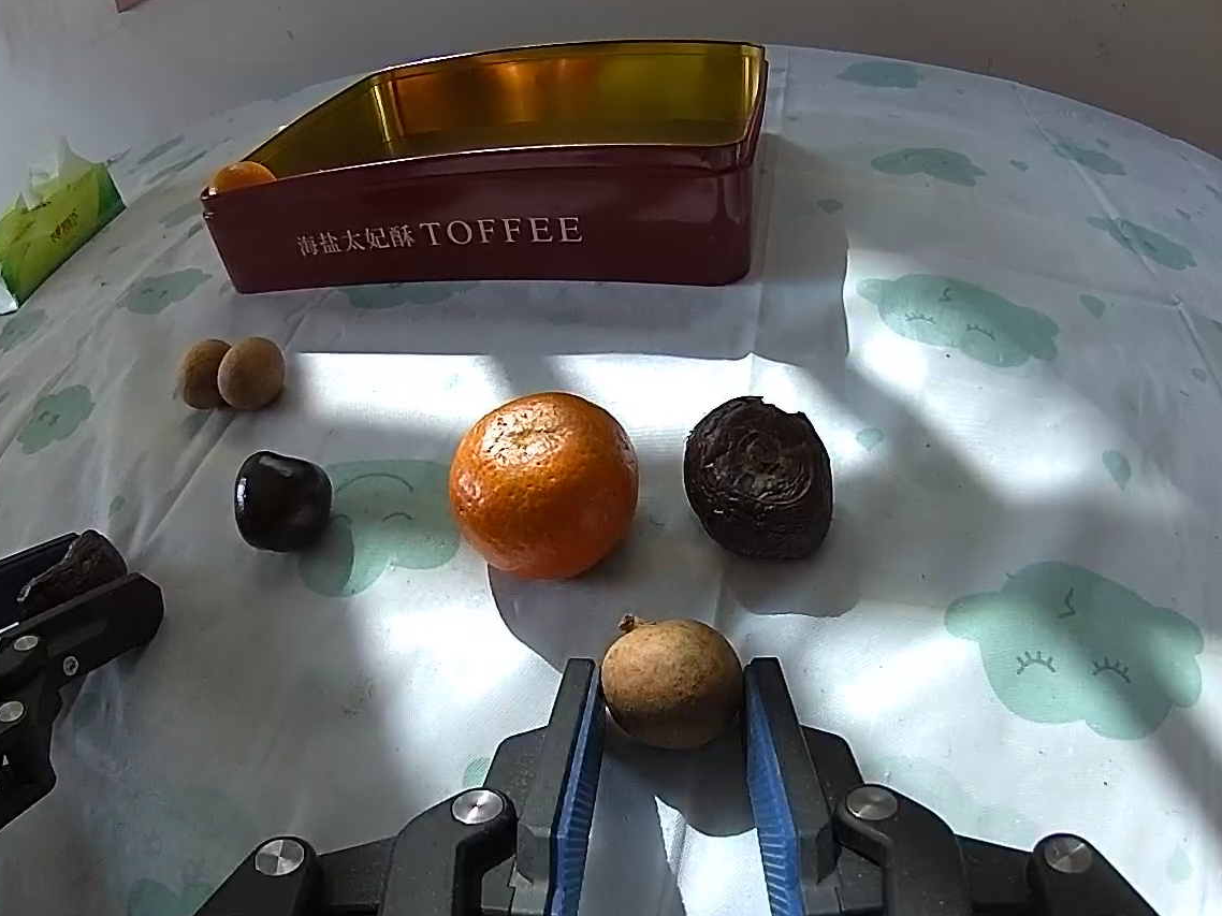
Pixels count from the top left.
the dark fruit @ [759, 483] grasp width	32mm
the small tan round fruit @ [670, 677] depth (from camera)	109mm
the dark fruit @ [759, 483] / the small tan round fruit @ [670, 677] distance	49mm
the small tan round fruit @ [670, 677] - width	25mm
